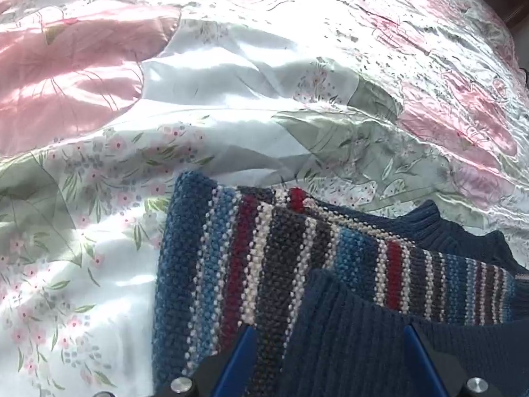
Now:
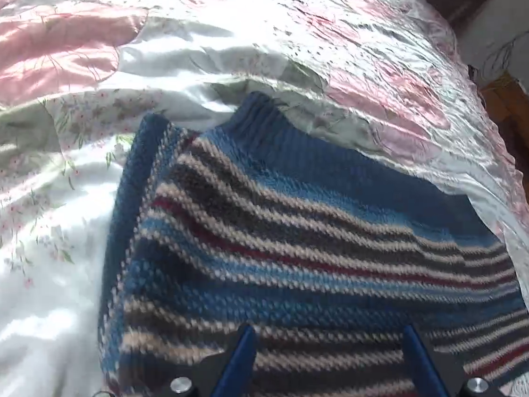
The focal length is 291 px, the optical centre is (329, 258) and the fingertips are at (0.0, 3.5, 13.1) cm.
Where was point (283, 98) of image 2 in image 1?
[362, 132]
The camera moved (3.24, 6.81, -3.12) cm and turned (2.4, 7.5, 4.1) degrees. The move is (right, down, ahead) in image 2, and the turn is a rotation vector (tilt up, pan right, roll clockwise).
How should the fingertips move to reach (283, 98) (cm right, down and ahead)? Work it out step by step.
Same point in image 1: (362, 132)
Lens distortion: too large to triangulate
Depth ~ 25.0 cm
Right of the camera ~ -4.5 cm
Down from the camera ~ -15.6 cm
Offset = (right, down, depth) - fingertips = (-4.5, -15.6, 25.0) - (0.0, 3.5, 13.1) = (-4.5, -19.1, 11.9) cm
Between the fingers? no
